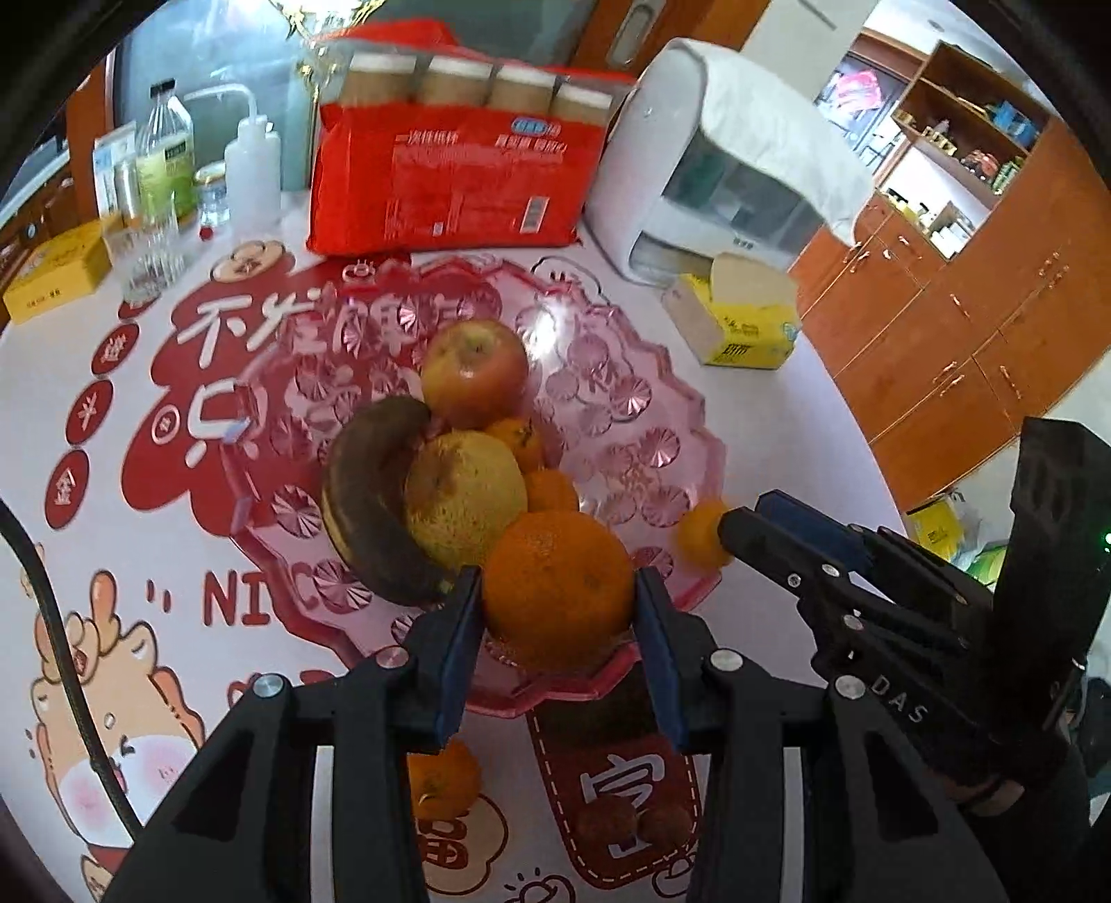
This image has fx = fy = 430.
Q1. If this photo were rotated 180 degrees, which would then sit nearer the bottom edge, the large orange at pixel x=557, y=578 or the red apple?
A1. the red apple

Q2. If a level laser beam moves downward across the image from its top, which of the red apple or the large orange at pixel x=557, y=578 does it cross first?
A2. the red apple

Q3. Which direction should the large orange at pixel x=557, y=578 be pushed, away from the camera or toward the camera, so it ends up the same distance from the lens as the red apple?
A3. away from the camera

